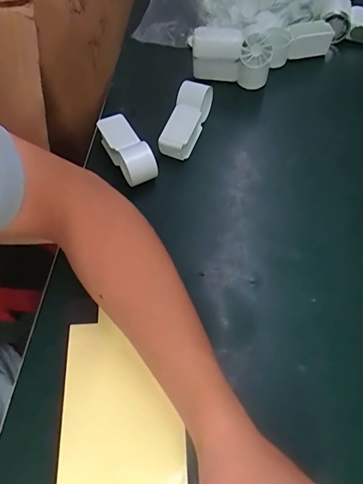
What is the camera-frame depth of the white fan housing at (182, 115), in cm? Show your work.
Opposite edges: (201, 83), (170, 157)
Real size parallel to the image plane: about 9.0 cm
Size in pixels = sqrt((201 - 170)^2 + (157 - 83)^2) = 80 px
Focal length: about 390 px
Distance = focal length * real size / size in pixels = 390 * 9.0 / 80 = 43.9 cm
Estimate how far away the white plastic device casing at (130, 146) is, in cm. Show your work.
Opposite edges: (106, 117), (148, 181)
Real size parallel to the image plane: about 8.5 cm
Size in pixels = sqrt((148 - 106)^2 + (181 - 117)^2) = 77 px
Distance = focal length * real size / size in pixels = 390 * 8.5 / 77 = 43.1 cm
